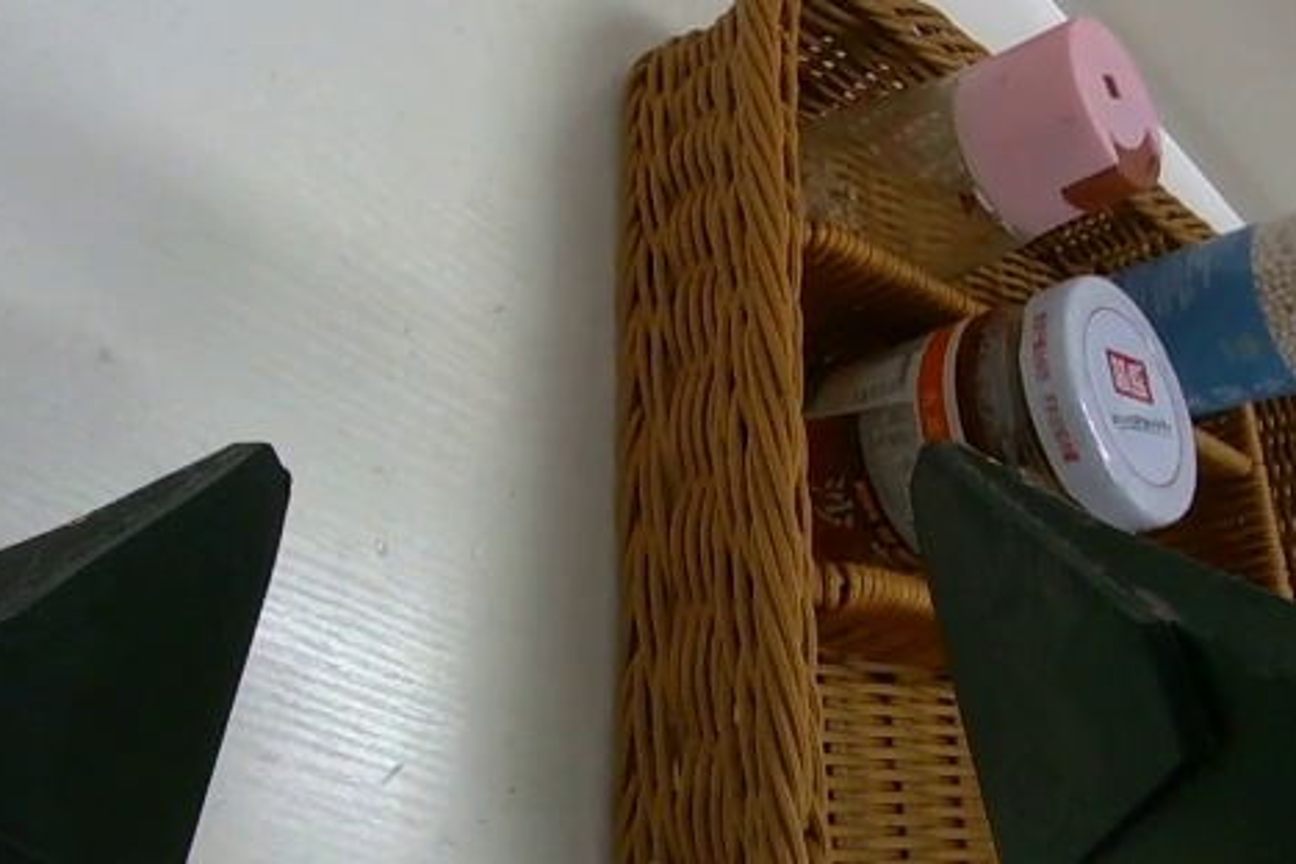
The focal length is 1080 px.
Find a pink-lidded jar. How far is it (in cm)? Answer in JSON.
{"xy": [954, 167], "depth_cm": 27.5}
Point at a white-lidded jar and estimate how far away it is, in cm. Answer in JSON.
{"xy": [1056, 386], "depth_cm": 24.1}
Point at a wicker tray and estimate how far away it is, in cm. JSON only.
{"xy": [804, 843], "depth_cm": 20.3}
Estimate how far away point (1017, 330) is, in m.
0.253
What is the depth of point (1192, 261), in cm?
37.1
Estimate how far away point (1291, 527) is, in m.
0.493
